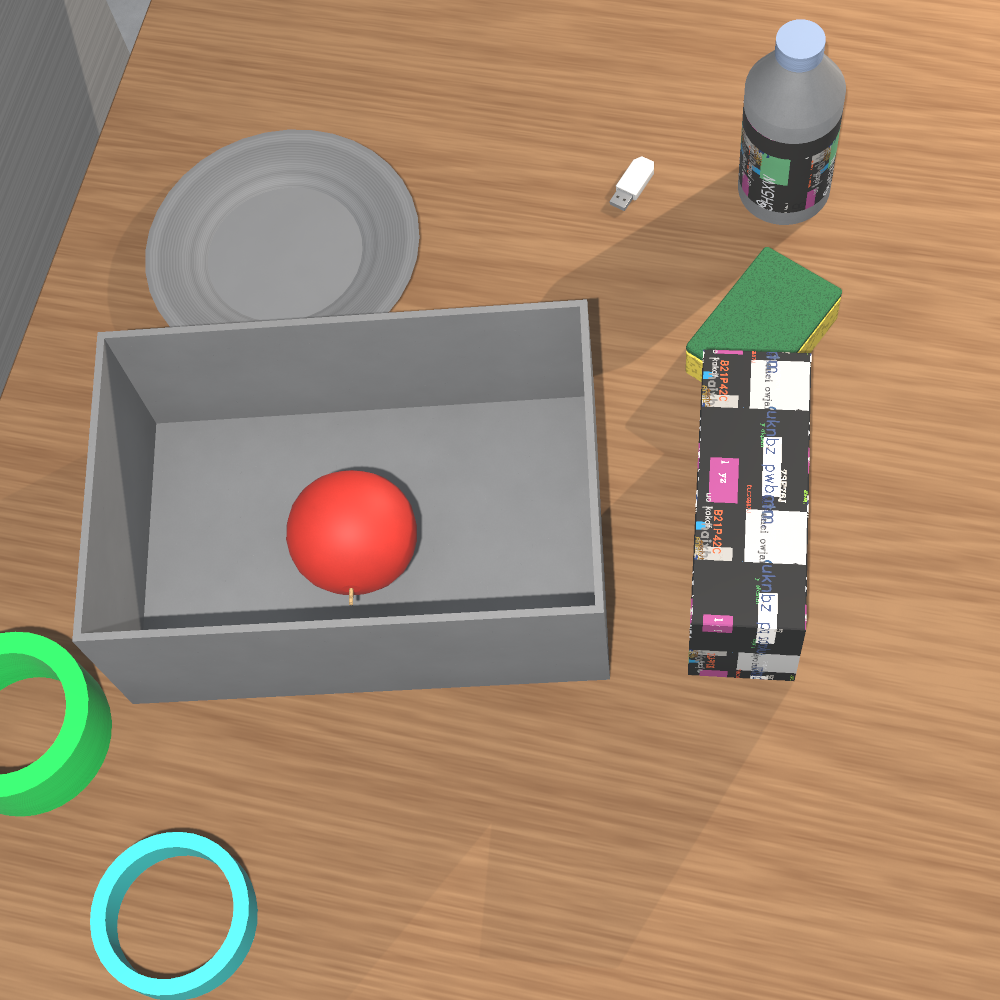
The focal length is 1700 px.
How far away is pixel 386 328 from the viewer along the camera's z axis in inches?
40.72

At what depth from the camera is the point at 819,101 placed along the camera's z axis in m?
1.06

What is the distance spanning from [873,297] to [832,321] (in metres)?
0.04

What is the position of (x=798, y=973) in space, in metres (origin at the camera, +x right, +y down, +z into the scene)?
(0.170, 0.270, 0.965)

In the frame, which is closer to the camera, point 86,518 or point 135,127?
point 86,518

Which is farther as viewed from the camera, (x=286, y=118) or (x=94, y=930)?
(x=286, y=118)

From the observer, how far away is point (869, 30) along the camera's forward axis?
1.23 m

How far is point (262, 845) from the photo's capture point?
1.02 m

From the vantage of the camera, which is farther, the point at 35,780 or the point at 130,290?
the point at 130,290

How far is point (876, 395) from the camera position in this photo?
3.635 ft

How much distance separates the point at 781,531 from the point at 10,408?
1.762 ft

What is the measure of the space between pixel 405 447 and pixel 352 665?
6.89 inches

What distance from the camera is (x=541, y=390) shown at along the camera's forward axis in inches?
43.84

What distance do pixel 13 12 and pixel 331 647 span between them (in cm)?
79.0

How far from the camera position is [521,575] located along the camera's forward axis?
1075mm

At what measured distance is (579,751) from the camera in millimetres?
1029

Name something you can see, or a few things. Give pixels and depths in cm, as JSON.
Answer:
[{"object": "plug", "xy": [632, 182], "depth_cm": 118.2}, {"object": "box", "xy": [751, 516], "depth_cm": 98.0}]

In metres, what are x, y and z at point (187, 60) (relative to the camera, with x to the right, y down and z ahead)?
(-0.234, -0.329, 1.270)
